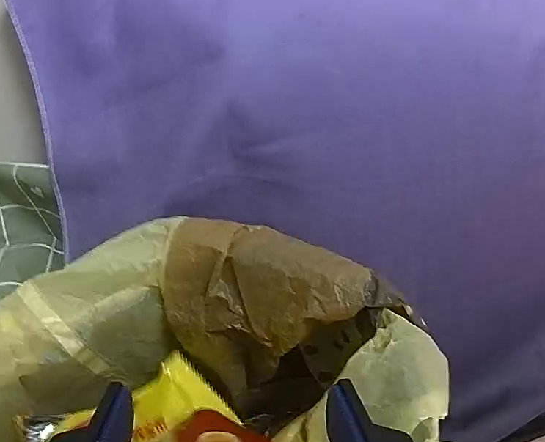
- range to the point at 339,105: 27.1 cm
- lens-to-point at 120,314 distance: 20.8 cm
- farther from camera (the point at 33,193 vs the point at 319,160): the point at 33,193
